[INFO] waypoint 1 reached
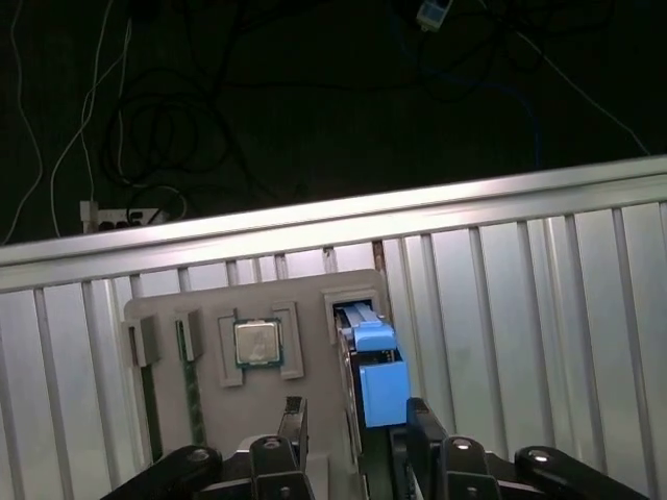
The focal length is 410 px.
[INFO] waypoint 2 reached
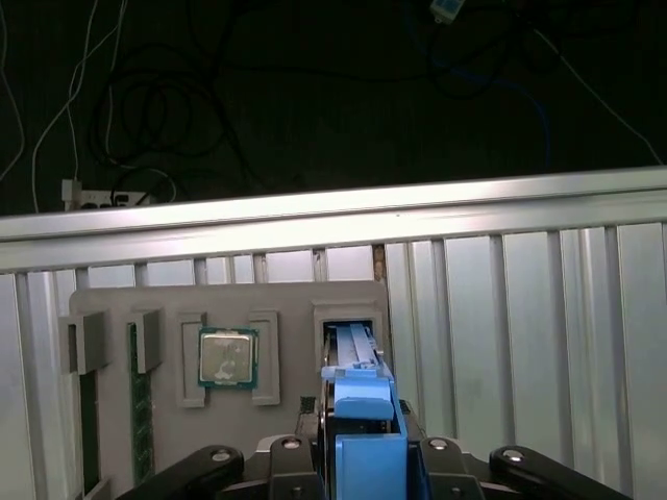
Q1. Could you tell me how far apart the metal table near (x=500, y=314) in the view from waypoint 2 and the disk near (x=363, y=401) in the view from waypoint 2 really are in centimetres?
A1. 18.5 cm

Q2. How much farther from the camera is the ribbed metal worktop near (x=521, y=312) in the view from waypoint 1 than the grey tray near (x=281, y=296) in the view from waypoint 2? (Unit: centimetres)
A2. 6.8 cm

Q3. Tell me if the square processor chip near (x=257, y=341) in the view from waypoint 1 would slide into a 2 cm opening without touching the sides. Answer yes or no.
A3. no

